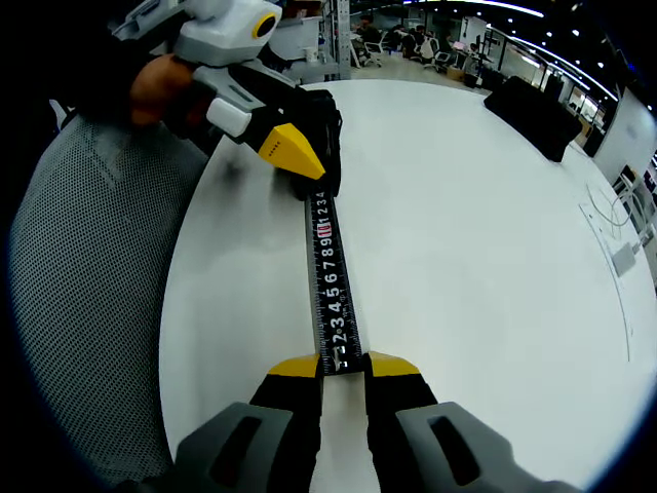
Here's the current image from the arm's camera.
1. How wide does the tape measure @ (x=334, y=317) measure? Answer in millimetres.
23 millimetres
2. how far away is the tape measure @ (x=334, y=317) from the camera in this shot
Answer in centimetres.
12.6 centimetres
